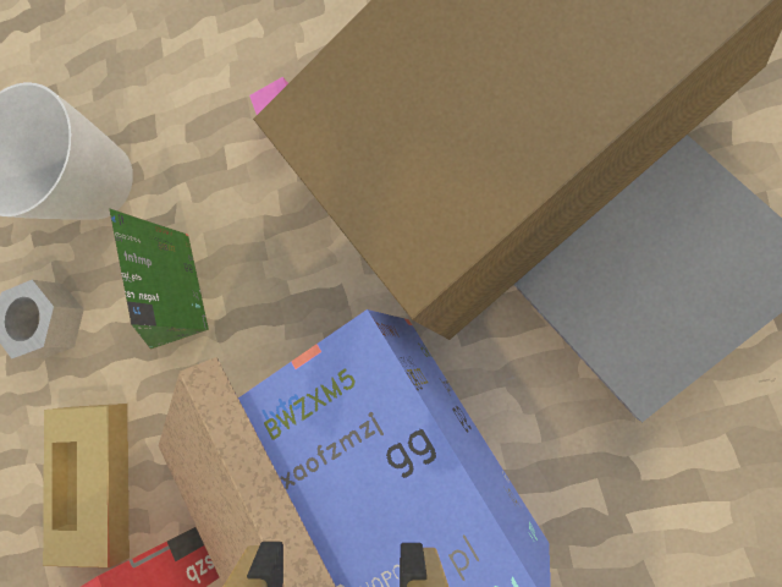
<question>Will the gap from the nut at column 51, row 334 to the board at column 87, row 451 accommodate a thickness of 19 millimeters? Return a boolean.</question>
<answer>true</answer>
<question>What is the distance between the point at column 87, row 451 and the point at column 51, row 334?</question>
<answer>66 millimeters</answer>
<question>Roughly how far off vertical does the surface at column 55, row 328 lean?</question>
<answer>1°</answer>
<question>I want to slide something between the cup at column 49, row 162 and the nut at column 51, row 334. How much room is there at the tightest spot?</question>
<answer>35 millimeters</answer>
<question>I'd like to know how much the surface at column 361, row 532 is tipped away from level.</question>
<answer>0°</answer>
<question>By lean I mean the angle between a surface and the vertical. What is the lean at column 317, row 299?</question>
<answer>90°</answer>
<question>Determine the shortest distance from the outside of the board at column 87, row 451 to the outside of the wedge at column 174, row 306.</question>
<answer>32 millimeters</answer>
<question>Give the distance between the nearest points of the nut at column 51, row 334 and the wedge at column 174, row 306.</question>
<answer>38 millimeters</answer>
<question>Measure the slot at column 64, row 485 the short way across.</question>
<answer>16 millimeters</answer>
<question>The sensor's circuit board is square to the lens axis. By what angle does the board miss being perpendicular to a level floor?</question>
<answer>73°</answer>
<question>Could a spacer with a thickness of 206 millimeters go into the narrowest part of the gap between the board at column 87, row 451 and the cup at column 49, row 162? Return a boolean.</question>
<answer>false</answer>
